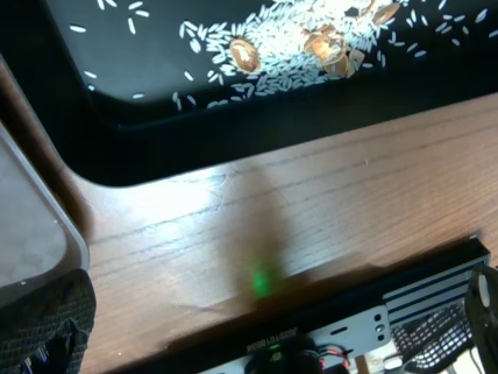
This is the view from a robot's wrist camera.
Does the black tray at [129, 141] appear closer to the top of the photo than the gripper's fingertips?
Yes.
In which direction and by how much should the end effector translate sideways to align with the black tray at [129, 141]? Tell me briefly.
About 7.7 centimetres to the left.
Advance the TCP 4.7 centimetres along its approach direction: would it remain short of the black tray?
yes
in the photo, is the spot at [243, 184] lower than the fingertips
No.
